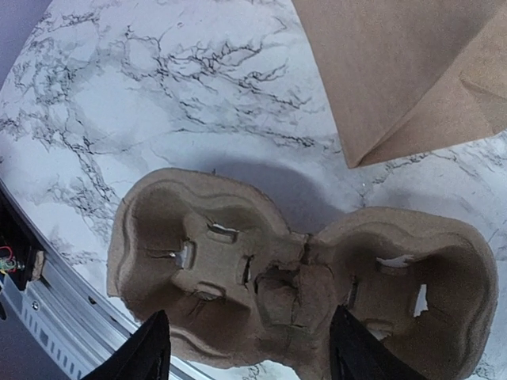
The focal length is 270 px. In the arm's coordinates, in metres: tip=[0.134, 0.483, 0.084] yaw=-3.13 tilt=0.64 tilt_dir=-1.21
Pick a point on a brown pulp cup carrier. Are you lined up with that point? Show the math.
Brown pulp cup carrier: pixel (243, 320)
Spot straight below the gripper: (264, 305)
Error right in the picture: about -0.018 m
Error up in the picture: about -0.020 m
Picture right, in the arm's axes = (cos(yaw), sin(yaw)) = (cos(-3.13), sin(-3.13)) = (-1.000, -0.012)
Picture up, in the arm's axes = (-sin(yaw), cos(yaw)) = (0.012, -1.000)
Move = error right * picture right + error up * picture up = -0.018 * (-1.000, -0.012) + (-0.020) * (0.012, -1.000) = (0.018, 0.020) m
Target = tip + move = (0.134, 0.483) + (0.018, 0.020) = (0.152, 0.503) m
Distance to move = sqrt(0.018^2 + 0.020^2) = 0.027 m
Lined up (within 0.02 m)? 0.027 >= 0.02, so no
